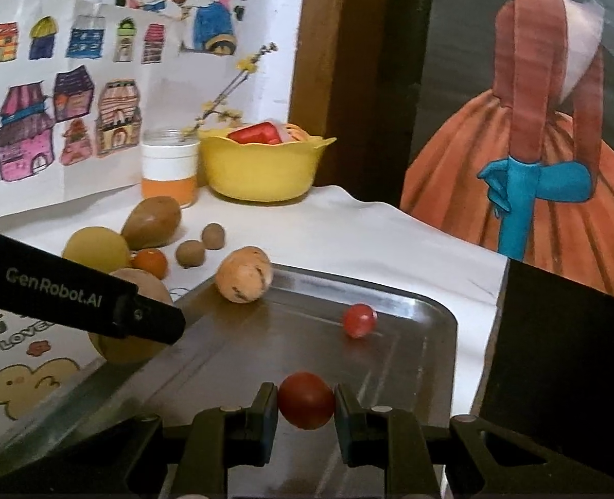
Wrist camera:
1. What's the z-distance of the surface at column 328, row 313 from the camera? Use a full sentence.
Relative to the camera, the surface at column 328, row 313 sits at a depth of 30.6 centimetres.
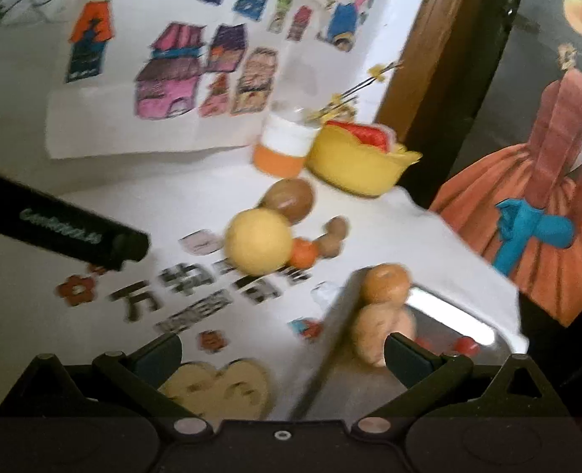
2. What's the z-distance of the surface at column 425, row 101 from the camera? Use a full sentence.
Relative to the camera, the surface at column 425, row 101 sits at a depth of 59.0 centimetres.
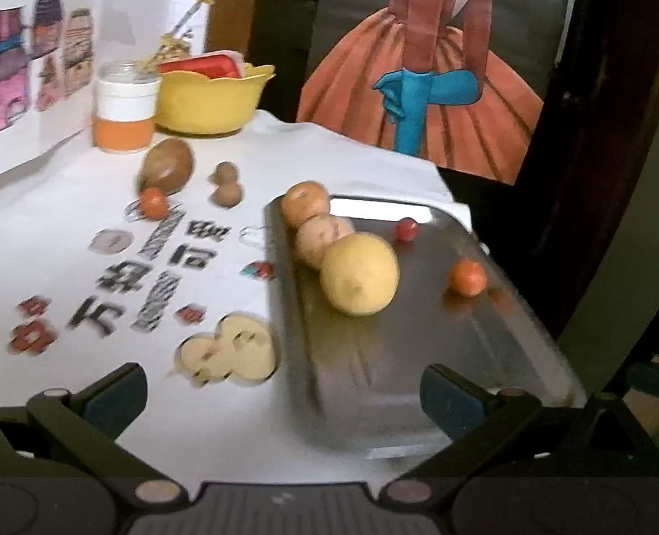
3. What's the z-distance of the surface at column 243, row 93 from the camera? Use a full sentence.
Relative to the camera, the surface at column 243, row 93 sits at a depth of 54.6 centimetres.
